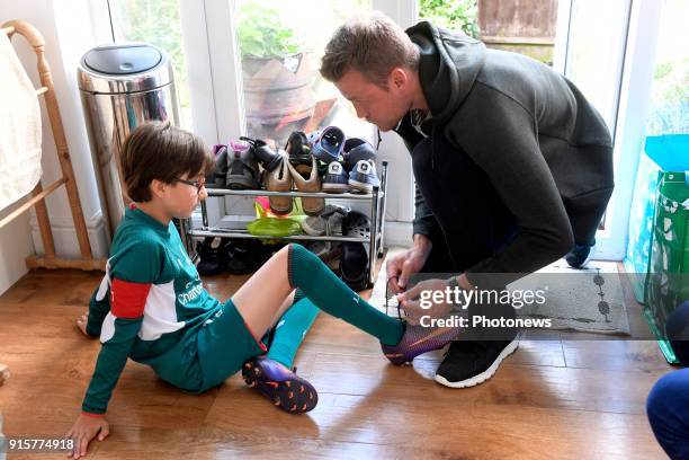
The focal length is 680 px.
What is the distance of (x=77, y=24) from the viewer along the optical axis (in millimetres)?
2143

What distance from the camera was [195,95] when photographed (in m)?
2.29

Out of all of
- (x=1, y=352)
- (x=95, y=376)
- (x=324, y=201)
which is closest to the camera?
(x=95, y=376)

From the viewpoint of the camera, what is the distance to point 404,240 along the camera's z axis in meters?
2.36

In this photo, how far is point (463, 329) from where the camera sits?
1730 mm

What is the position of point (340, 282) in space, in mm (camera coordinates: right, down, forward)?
(-9, 126, 1623)

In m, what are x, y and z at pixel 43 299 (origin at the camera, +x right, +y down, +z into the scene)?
(-0.94, 0.22, 2.10)

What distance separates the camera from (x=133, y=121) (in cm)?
203

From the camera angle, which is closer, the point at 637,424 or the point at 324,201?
the point at 637,424

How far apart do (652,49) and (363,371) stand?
1212 mm

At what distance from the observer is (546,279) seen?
208 cm

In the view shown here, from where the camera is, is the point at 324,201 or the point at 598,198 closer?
the point at 598,198

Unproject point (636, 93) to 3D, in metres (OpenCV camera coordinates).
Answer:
(0.85, -0.40, 1.97)

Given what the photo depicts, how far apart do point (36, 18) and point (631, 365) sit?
1956 mm

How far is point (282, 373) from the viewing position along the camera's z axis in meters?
1.58

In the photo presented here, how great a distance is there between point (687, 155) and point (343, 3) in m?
1.11

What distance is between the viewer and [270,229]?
7.15ft

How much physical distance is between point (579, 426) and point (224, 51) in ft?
5.07

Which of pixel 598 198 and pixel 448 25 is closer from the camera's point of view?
pixel 598 198

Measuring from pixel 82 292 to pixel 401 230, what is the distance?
1.06 meters

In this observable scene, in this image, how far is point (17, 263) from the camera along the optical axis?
223 cm

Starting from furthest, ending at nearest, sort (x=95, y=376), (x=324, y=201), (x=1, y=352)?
(x=324, y=201) > (x=1, y=352) > (x=95, y=376)

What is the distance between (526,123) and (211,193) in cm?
104
